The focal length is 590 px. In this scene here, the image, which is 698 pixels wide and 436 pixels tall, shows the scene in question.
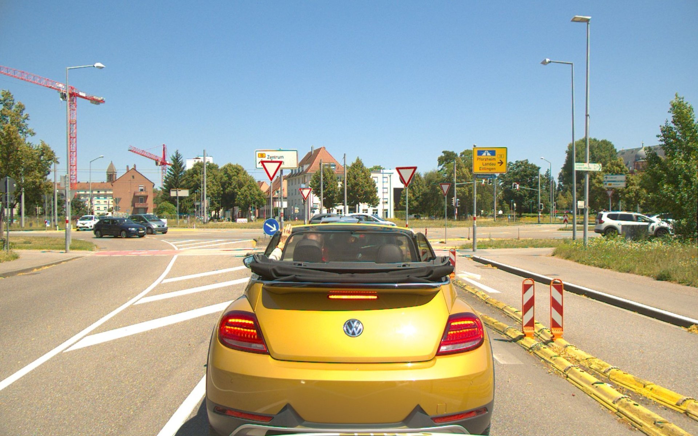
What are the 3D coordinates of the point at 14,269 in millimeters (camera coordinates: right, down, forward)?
(-10514, 1612, 18133)

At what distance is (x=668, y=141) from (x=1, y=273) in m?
24.3

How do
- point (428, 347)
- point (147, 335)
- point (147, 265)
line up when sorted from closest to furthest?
point (428, 347)
point (147, 335)
point (147, 265)

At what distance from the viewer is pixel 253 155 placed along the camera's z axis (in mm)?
25228

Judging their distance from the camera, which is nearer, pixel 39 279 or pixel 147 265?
pixel 39 279

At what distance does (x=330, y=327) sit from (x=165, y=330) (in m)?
5.27

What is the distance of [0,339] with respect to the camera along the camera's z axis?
24.9 ft

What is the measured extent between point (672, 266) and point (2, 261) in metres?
20.6

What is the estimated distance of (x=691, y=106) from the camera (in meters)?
23.1

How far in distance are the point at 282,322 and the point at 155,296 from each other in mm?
8910

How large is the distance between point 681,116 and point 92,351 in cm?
2387

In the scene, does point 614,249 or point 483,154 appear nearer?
point 614,249

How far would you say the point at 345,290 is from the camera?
10.8 feet

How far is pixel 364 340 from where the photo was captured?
3304 millimetres

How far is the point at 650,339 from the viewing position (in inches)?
297

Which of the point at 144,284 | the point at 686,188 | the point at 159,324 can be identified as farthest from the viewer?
the point at 686,188

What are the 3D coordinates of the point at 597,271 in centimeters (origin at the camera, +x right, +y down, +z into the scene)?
(631, 140, 1527)

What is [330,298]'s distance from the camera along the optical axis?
3.42m

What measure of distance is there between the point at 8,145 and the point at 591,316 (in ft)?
120

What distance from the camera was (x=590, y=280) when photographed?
43.6 ft

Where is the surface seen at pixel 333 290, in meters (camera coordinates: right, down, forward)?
(-0.12, 0.41, 3.30)

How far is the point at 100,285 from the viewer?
1393 centimetres

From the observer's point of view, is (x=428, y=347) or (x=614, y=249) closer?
(x=428, y=347)
